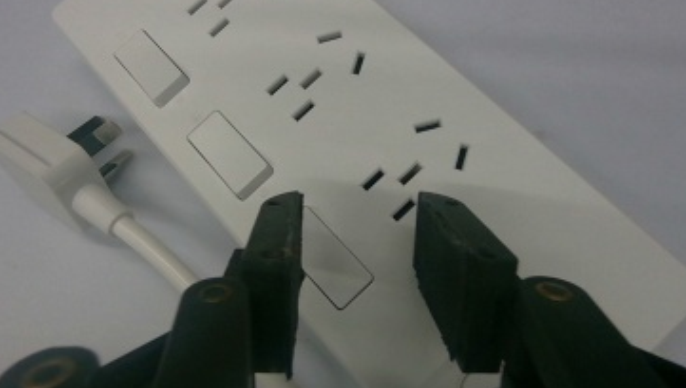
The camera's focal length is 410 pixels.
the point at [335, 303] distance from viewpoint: 0.12m
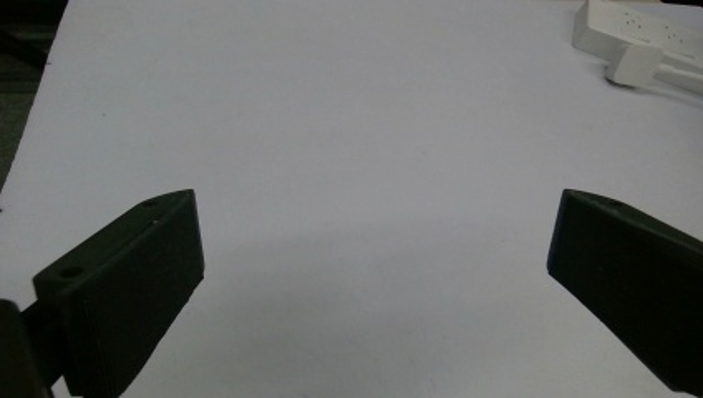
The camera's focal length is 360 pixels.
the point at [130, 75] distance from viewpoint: 0.25m
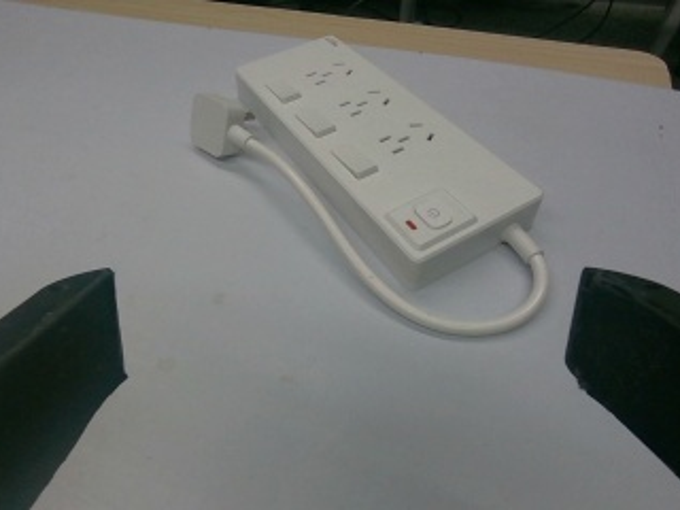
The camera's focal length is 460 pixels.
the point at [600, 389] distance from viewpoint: 0.09m
